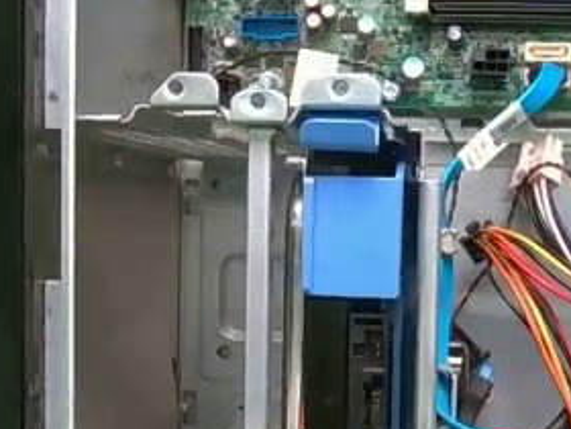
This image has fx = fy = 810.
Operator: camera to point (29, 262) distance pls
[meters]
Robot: 0.173 m, roughly.
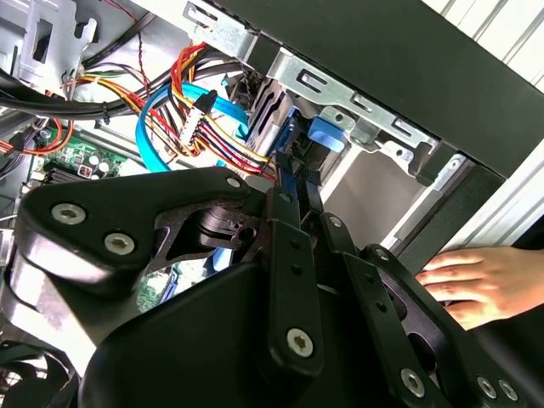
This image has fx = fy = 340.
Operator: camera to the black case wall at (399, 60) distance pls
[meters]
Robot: 0.127 m, roughly.
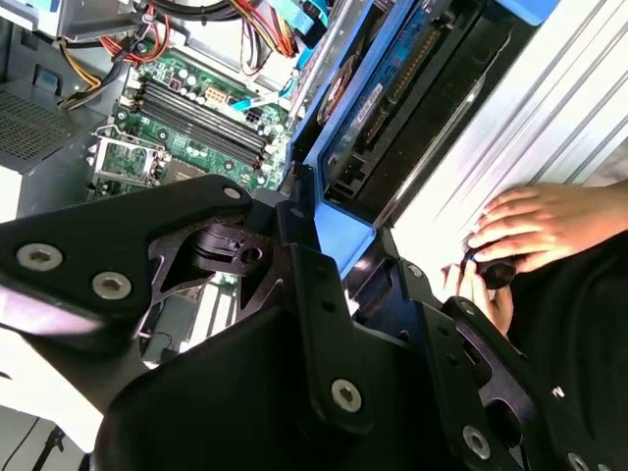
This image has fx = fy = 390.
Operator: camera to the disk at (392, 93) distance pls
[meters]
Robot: 0.128 m, roughly.
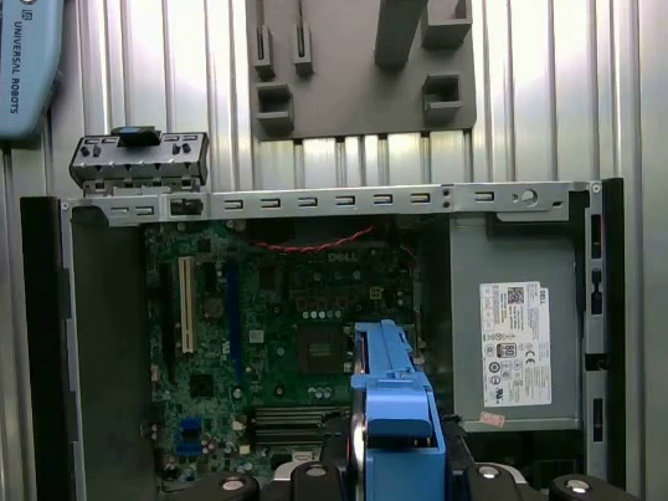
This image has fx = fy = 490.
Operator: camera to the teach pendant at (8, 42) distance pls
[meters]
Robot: 0.436 m, roughly.
